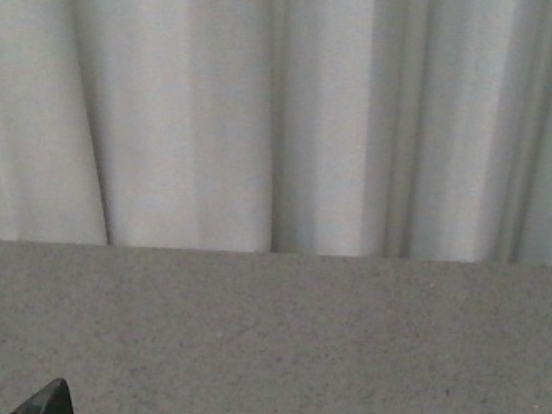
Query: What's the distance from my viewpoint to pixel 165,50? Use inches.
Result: ~23.8 inches.
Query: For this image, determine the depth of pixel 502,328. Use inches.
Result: ~22.9 inches.
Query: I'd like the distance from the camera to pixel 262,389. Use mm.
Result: ~510 millimeters.
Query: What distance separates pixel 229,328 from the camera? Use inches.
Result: ~22.8 inches.
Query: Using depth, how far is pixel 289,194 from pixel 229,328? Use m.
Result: ~0.178 meters.
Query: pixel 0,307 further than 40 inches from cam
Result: Nope.
